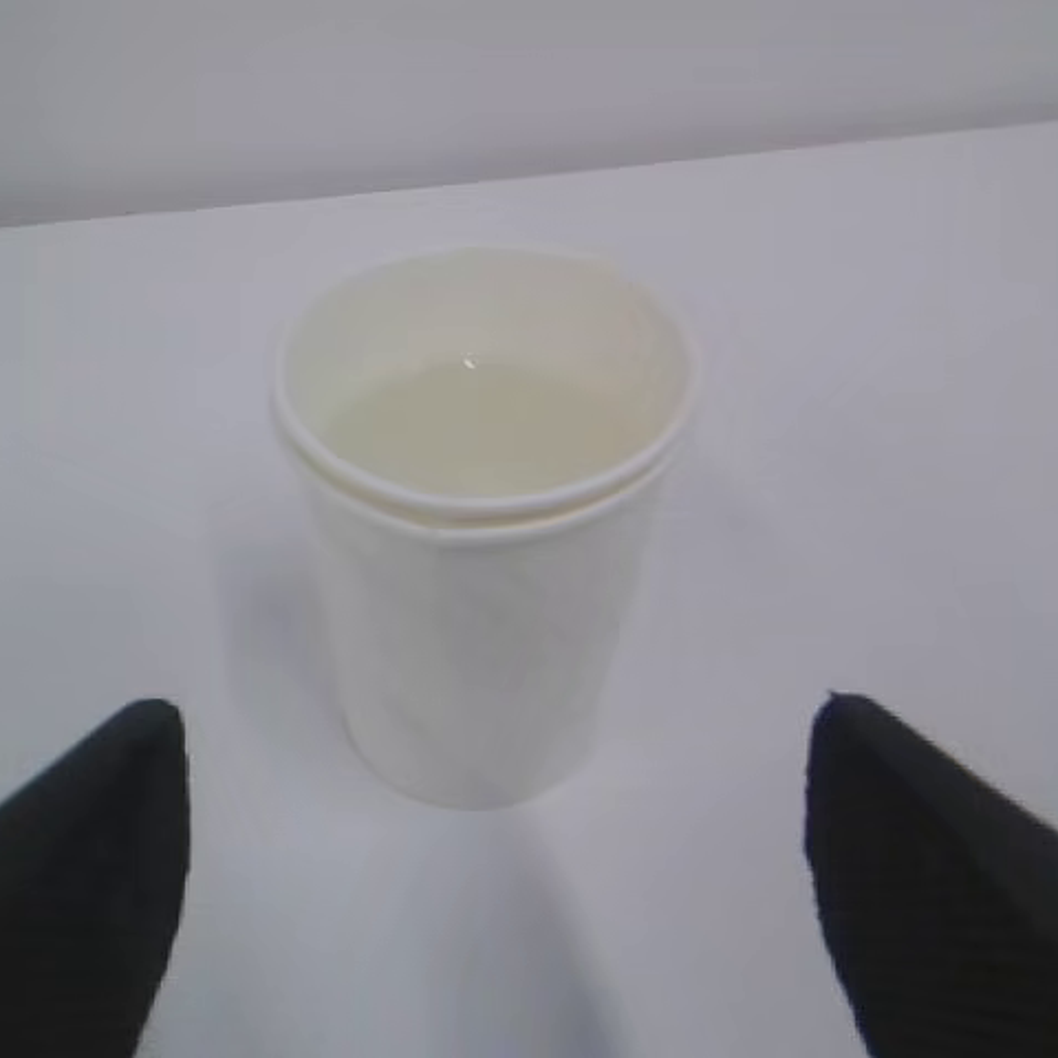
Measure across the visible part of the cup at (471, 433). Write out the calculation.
True size ≈ 9.8 cm
Edge pixels: (373, 767), (524, 253)
Size in pixels = sqrt((524 - 373)^2 + (767 - 253)^2) = 536 px
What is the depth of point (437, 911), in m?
0.183
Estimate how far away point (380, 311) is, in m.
0.185
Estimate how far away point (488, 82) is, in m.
0.427
